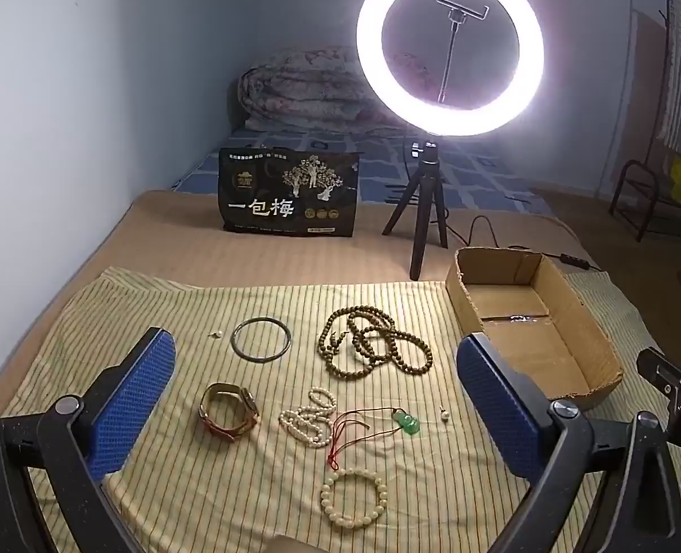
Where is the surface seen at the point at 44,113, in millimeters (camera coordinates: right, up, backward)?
(-415, 216, -311)

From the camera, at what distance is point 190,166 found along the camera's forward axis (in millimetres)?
865

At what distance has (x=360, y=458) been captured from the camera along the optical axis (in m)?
0.295

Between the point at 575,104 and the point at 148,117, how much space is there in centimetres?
210.7

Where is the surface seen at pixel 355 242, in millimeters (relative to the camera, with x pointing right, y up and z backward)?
(27, 59, -597)

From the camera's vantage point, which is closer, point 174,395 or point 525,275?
point 174,395

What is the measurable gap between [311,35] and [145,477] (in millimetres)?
1647

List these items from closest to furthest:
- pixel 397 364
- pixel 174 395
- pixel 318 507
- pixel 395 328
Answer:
pixel 318 507 < pixel 174 395 < pixel 397 364 < pixel 395 328

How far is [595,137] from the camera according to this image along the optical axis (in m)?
1.587

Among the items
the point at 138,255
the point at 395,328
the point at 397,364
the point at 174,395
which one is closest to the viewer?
the point at 174,395

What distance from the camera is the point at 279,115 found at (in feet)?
3.702

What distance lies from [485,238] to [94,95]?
766 millimetres

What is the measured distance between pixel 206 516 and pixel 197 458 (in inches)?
2.37

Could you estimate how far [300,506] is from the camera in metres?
0.253

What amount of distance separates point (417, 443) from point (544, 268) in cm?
34.1

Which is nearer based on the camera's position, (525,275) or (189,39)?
(525,275)

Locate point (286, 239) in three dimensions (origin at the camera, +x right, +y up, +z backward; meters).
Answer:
(-0.092, 0.063, -0.586)

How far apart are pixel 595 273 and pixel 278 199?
0.623 m

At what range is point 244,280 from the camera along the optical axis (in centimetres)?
48.7

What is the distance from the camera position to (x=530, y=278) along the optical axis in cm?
50.5

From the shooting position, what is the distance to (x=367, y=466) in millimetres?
289

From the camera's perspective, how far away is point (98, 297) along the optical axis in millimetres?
405

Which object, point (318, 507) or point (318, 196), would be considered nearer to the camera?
point (318, 507)
